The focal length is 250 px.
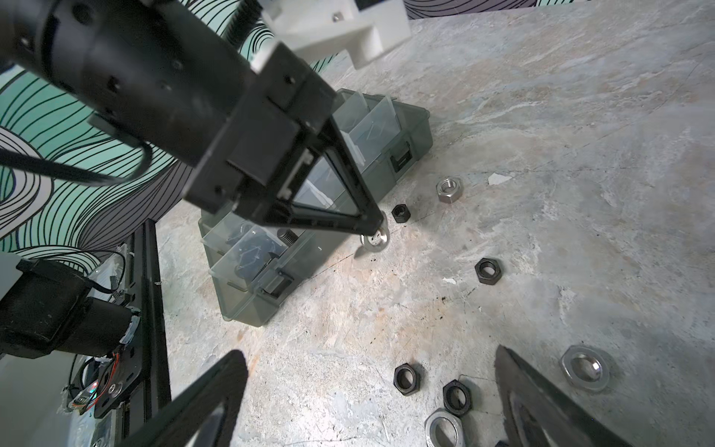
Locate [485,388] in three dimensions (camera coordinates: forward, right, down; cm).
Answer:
(17.0, 8.0, 10.7)

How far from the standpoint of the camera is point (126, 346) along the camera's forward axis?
0.34m

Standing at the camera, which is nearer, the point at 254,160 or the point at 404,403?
the point at 254,160

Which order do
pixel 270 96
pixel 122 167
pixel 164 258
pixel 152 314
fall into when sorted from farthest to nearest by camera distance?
pixel 122 167 → pixel 164 258 → pixel 152 314 → pixel 270 96

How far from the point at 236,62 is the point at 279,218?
67mm

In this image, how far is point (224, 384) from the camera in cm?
8.3

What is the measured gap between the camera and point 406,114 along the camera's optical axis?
1.040 feet

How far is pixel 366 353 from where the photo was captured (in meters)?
0.22

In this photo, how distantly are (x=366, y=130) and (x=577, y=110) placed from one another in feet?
0.74

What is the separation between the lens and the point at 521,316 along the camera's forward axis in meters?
0.18

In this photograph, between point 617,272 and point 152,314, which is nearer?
point 617,272

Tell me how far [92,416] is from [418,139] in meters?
0.48

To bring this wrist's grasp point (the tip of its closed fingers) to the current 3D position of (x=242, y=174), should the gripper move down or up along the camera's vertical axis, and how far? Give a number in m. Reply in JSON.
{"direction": "up", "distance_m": 0.066}

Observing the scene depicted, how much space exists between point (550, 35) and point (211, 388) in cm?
49.0

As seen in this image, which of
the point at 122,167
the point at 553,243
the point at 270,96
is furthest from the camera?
the point at 122,167

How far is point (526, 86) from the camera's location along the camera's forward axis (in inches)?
12.17

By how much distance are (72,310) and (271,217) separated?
370 millimetres

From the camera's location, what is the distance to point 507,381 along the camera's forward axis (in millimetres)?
83

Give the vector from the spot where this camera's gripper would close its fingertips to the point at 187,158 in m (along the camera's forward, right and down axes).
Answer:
(0.018, -0.079, -0.076)

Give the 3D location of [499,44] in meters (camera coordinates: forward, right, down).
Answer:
(0.381, 0.200, -0.249)

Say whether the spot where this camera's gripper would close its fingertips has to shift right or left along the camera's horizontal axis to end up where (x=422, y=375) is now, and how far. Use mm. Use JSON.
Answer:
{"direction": "right", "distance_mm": 42}

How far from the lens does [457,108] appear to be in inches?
13.40

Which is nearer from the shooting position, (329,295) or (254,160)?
(254,160)

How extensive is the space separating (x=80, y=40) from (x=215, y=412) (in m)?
0.12

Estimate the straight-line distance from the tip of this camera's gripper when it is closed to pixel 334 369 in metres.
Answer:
0.15

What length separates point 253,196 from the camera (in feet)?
0.35

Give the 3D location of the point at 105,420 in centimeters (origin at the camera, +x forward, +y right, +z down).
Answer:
(29.4, -30.9, 22.1)
